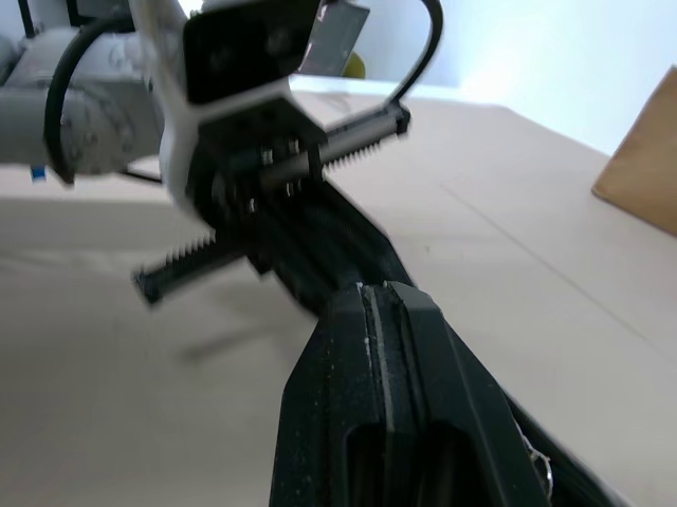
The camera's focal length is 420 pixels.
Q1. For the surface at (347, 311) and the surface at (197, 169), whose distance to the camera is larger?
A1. The surface at (197, 169).

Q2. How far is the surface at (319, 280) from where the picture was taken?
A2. 12.6 centimeters.

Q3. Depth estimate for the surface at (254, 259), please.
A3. 16.7 centimeters.

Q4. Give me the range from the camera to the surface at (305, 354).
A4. 7.2 centimeters.

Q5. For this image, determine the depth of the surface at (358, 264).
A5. 12.8 centimeters.

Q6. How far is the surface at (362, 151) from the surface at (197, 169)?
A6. 6.6 centimeters.

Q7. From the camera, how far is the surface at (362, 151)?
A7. 17.3 centimeters.

